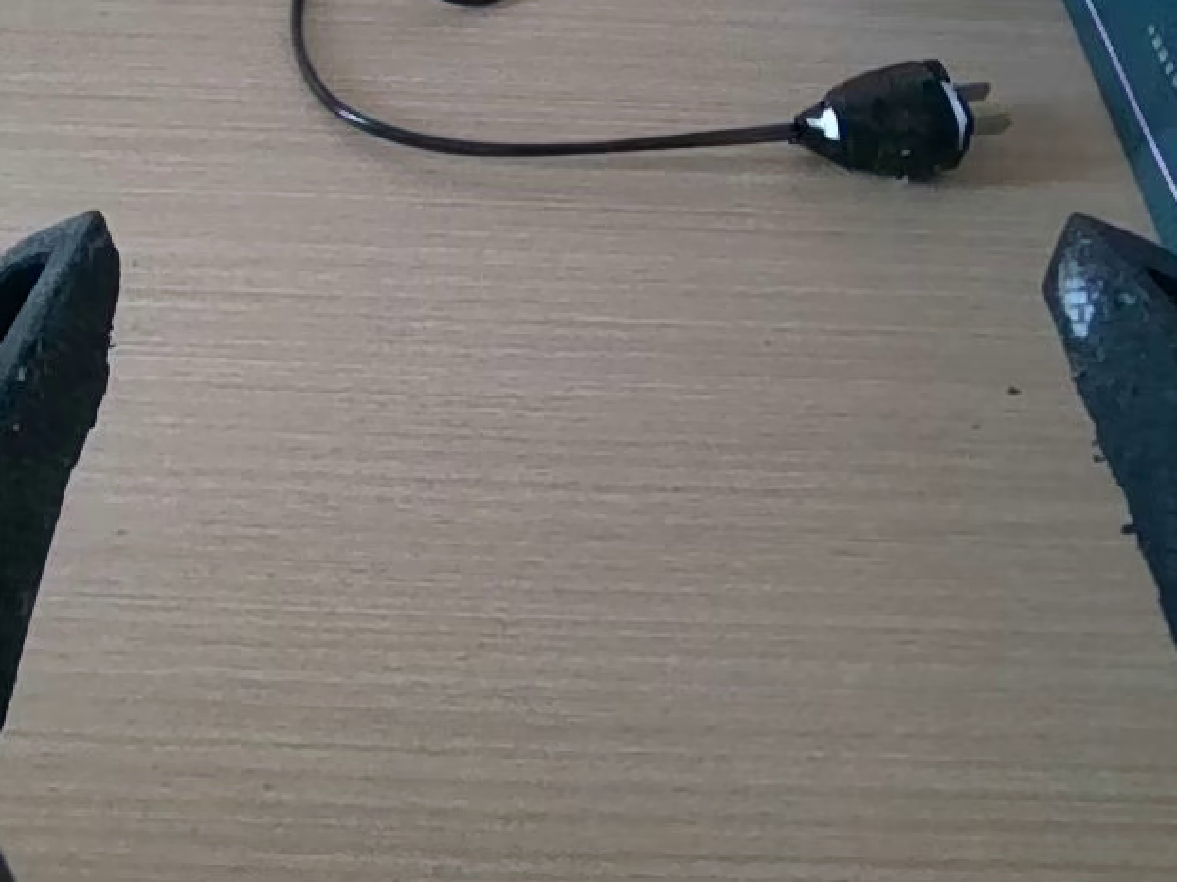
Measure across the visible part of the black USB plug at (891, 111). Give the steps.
Actual size ≈ 3.5 cm
Endpoints: (871, 70), (925, 179)
Apparent size = sqrt((925 - 871)^2 + (179 - 70)^2) = 122 px
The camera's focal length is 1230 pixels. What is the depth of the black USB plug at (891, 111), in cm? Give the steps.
Distance = focal length * actual size / apparent size = 1230 * 3.5 / 122 = 35.3 cm
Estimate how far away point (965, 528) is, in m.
0.286
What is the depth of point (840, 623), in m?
0.269
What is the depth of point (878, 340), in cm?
31.9
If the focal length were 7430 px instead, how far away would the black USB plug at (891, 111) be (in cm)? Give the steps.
Distance = focal length * actual size / apparent size = 7430 * 3.5 / 122 = 213.2 cm
